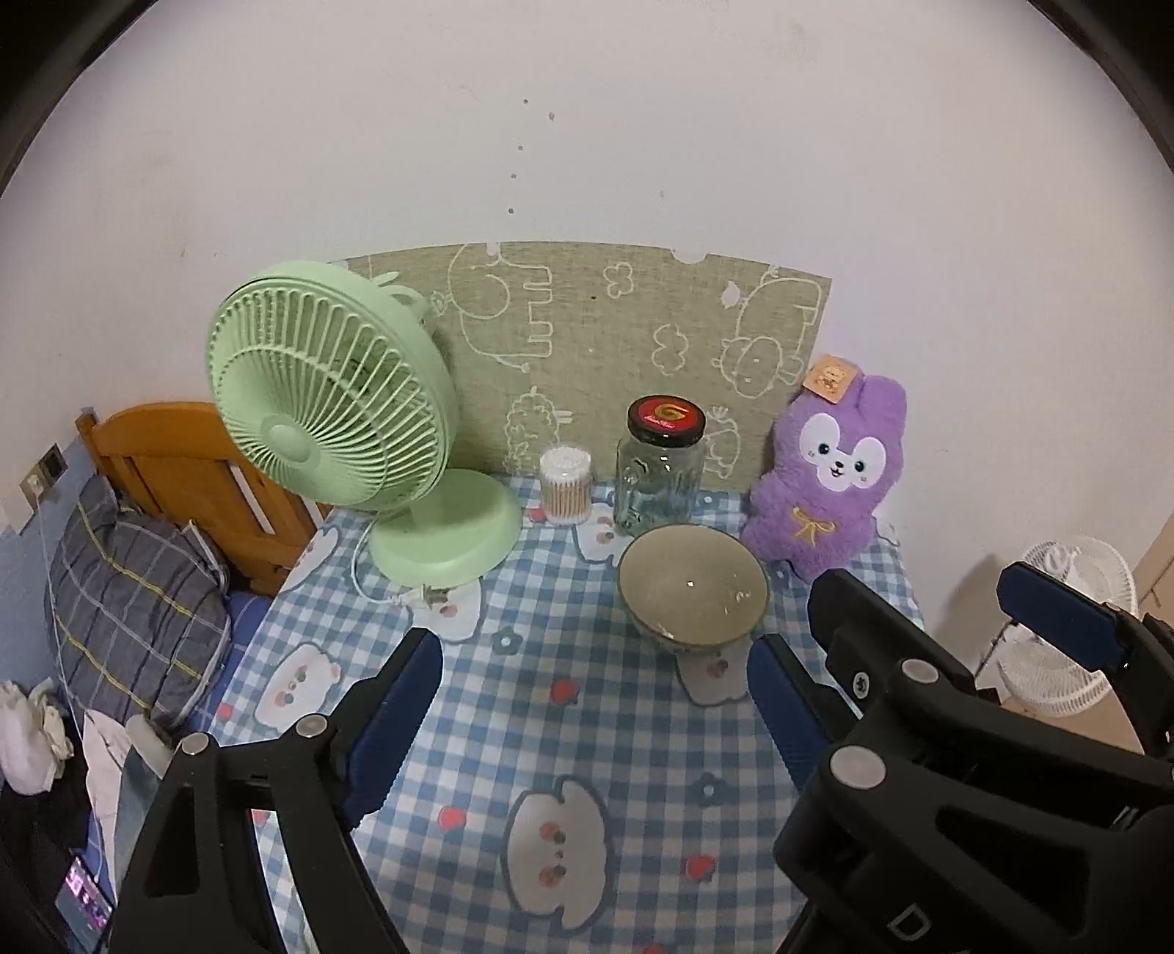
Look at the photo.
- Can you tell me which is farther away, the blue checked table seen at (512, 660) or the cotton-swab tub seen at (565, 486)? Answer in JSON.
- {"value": "cotton-swab tub"}
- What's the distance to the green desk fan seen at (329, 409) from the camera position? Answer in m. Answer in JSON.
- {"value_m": 0.231}
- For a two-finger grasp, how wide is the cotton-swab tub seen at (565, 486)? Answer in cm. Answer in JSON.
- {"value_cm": 5.2}
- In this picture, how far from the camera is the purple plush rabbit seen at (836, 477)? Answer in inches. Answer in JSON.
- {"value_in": 14.9}
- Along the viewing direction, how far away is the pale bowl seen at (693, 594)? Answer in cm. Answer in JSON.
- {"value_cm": 39.2}
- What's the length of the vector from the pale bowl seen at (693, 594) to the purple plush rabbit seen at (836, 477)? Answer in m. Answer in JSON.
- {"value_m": 0.174}
